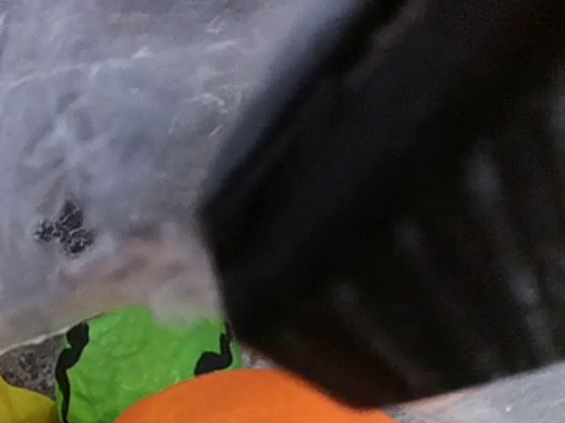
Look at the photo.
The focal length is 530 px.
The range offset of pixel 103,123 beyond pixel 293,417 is 10.5 in.
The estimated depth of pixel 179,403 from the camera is 2.9 in.
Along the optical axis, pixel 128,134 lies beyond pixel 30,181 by 1.8 in.
